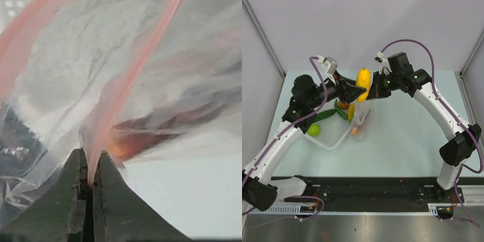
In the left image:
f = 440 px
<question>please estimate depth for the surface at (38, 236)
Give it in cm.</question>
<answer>Maybe 7.8 centimetres.</answer>
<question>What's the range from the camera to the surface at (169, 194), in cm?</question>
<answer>Roughly 46.5 centimetres from the viewpoint.</answer>
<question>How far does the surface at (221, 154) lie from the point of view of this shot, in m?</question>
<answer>Approximately 0.426 metres.</answer>
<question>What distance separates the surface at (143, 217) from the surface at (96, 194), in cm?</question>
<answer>Around 1.8 centimetres.</answer>
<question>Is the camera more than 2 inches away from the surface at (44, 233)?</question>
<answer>yes</answer>
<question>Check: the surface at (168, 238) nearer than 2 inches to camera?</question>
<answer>no</answer>
